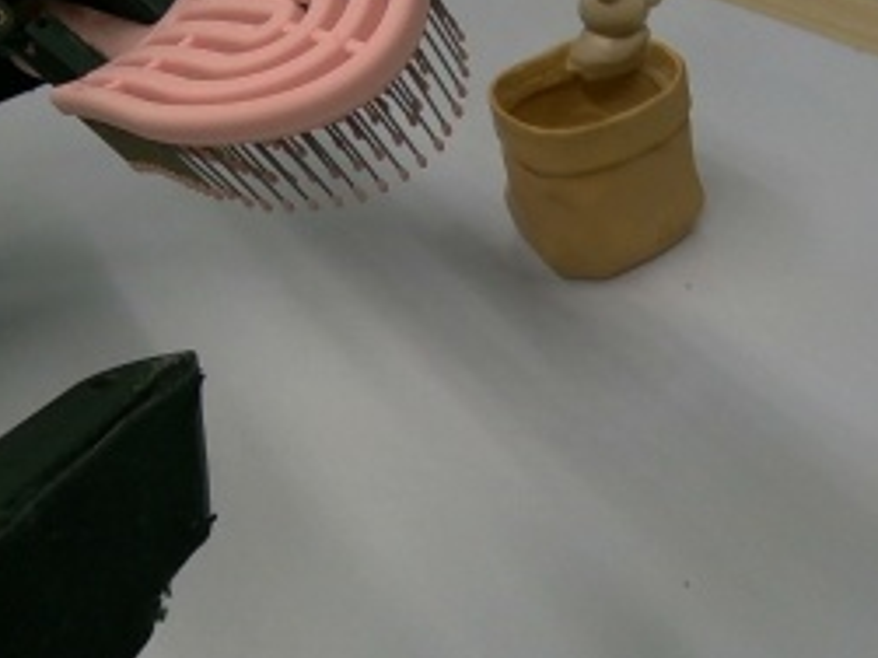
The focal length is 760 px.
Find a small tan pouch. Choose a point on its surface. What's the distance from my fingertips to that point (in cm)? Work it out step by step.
Where the fingertips would meet: at (559, 362), depth ≈ 11.2 cm
Small tan pouch: at (599, 162), depth ≈ 28.1 cm
Ahead = object depth - fingertip depth = 28.1 - 11.2 = 16.9 cm
Right of the fingertips ≈ 2.8 cm
Down from the fingertips ≈ -6.4 cm
Distance = sqrt(ahead^2 + right^2 + down^2) = sqrt(16.9^2 + 2.8^2 + (-6.4)^2) = 18.3 cm
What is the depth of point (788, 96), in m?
0.40
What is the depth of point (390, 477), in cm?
27.8
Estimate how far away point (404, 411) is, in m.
0.30
